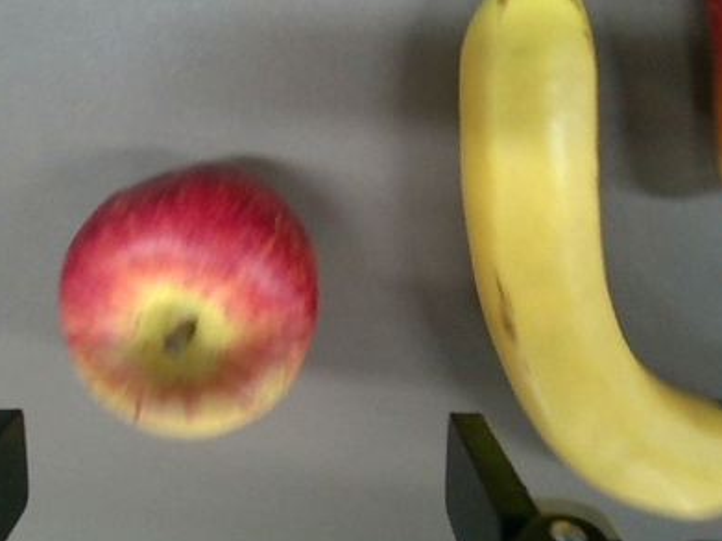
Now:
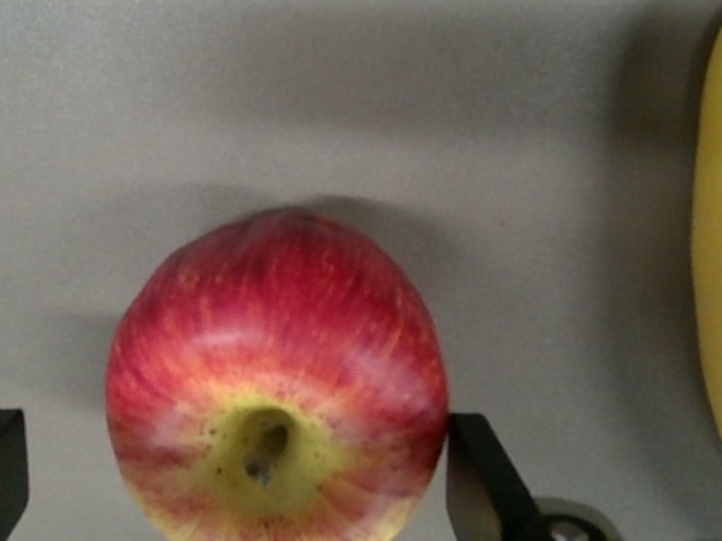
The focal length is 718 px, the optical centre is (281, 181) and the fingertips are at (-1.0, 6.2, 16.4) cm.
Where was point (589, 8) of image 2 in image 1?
[381, 10]
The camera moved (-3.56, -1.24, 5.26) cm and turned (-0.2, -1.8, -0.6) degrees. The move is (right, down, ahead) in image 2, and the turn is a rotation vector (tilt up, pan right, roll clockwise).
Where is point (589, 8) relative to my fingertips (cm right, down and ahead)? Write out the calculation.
In image 1: (381, 10)
Lens distortion: small
Corrected for the turn = (381, 10) rotated by (0.2, 1.8, 0.6) degrees = (406, 8)
Shift in x = 406 − 589 = -183 px
Pixels from centre = 406 − 281 = 125 px
Depth = (focal length × move right − pixels from centre × move ahead) ÷ shift = (718 × (-3.56) − 125 × 5.26) ÷ (-183) = (-2556.08 − 657.5) ÷ (-183) = -3213.58 ÷ (-183) = 17.6 cm
Right of the camera = (x − centre x) × depth ÷ focal length = (589 − 281) × 17.6 ÷ 718 = 7.5 cm
Down from the camera = (y − centre y) × depth ÷ focal length = (8 − 181) × 17.6 ÷ 718 = -4.2 cm
From the fingertips = (right, down, depth) − fingertips = (7.5, -4.2, 17.6) − (-1.0, 6.2, 16.4) = (8.5, -10.4, 1.2) cm
Between the fingers? no
